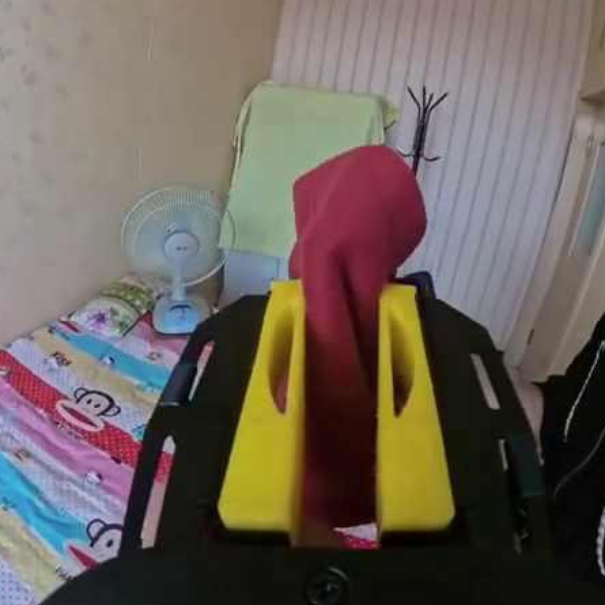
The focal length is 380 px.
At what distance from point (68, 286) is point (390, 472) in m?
1.77

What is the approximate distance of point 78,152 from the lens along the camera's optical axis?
4.414 feet

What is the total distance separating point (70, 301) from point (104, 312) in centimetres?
19.2

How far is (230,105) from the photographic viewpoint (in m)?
2.20

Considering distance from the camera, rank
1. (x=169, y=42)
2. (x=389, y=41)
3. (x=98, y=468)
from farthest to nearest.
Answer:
(x=389, y=41), (x=169, y=42), (x=98, y=468)

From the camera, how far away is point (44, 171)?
122.6 cm

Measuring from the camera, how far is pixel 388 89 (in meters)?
2.30

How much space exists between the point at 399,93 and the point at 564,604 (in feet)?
9.02

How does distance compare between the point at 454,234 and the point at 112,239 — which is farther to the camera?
the point at 454,234

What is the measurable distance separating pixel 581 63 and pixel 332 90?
176.7 centimetres

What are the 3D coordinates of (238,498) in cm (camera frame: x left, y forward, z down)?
(1.2, 6.6, 3.6)

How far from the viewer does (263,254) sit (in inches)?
97.69

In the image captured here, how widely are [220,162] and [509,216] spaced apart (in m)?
1.96

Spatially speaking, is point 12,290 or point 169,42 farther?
point 169,42

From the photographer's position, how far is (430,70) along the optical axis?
86.05 inches

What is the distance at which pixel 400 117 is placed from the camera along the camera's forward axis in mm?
2335

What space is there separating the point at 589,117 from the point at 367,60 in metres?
1.59

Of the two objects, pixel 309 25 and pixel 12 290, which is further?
pixel 309 25

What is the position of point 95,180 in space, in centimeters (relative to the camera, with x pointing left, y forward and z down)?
(89.8, 147.8, -51.2)

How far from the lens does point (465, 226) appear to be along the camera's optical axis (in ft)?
8.02

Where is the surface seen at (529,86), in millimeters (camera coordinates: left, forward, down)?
(-1493, 2025, -1456)

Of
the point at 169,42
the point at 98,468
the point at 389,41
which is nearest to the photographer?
the point at 98,468

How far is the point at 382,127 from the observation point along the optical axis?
221.4 centimetres
